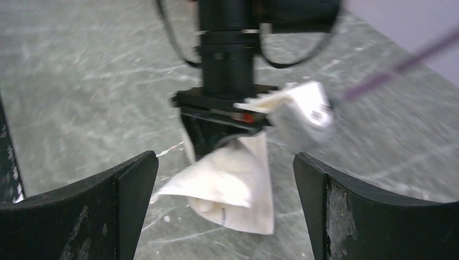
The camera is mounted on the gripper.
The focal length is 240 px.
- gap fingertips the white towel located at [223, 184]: 9.0cm
